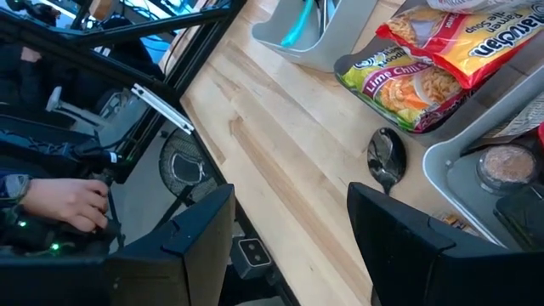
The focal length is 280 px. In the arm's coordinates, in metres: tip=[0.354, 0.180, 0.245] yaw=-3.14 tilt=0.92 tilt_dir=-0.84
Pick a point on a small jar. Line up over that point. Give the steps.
Small jar: pixel (507, 170)
Going straight down, the gripper lands at: (434, 216)
Offset right in the picture ≈ 0.066 m
Offset up in the picture ≈ 0.032 m
Picture right, in the arm's axes = (cos(yaw), sin(yaw)) = (cos(-3.14), sin(-3.14)) = (-1.000, -0.002)
Picture up, in the arm's axes = (-sin(yaw), cos(yaw)) = (0.002, -1.000)
Move = offset right × picture right + offset up × picture up = 0.066 × (-1.000, -0.002) + 0.032 × (0.002, -1.000) = (-0.066, -0.032) m
Target = tip + move = (0.354, 0.180) + (-0.066, -0.032) = (0.288, 0.148) m
Distance to move = √((-0.066)² + (-0.032)²) = 0.073 m
Lined up already (within 0.02 m)? 0.073 ≥ 0.02, so no
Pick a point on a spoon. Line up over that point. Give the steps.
Spoon: pixel (386, 157)
Going straight down, the gripper lands at: (434, 216)
Offset right in the picture ≈ -0.036 m
Offset up in the picture ≈ 0.065 m
Picture right, in the arm's axes = (cos(yaw), sin(yaw)) = (cos(-3.14), sin(-3.14)) = (-1.000, -0.002)
Picture up, in the arm's axes = (-sin(yaw), cos(yaw)) = (0.002, -1.000)
Move = offset right × picture right + offset up × picture up = -0.036 × (-1.000, -0.002) + 0.065 × (0.002, -1.000) = (0.036, -0.065) m
Target = tip + move = (0.354, 0.180) + (0.036, -0.065) = (0.390, 0.115) m
Distance to move = √(0.036² + (-0.065)²) = 0.074 m
Lined up already (within 0.02 m)? 0.074 ≥ 0.02, so no
